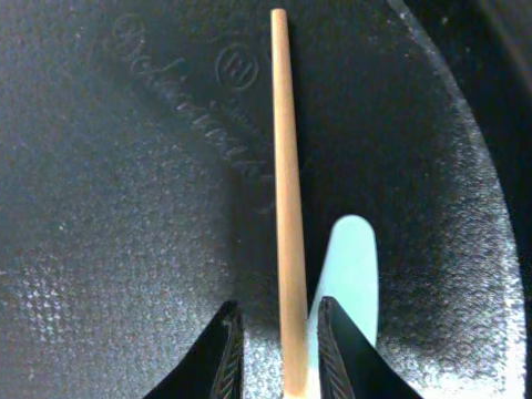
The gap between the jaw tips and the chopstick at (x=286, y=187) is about 0.038m.
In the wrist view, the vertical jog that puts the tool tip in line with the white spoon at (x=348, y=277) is 0.009m up.
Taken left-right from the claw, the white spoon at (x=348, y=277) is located 0.019m to the right.
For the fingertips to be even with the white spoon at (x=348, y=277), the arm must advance 0.011m.
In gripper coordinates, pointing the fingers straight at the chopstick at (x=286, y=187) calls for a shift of 0.001m to the right and 0.032m up.
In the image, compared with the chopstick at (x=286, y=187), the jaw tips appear lower.
